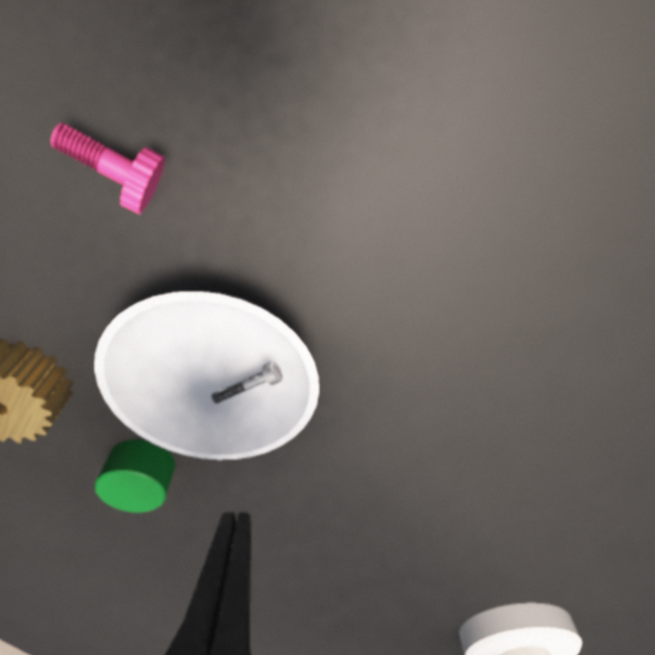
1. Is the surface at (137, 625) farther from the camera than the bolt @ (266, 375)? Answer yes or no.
Yes.
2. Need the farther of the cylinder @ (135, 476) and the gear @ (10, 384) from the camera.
The cylinder.
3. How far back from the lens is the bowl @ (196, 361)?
7 inches.
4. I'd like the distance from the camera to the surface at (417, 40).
5 inches.
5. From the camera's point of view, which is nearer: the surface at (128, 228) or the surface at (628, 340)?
The surface at (128, 228).
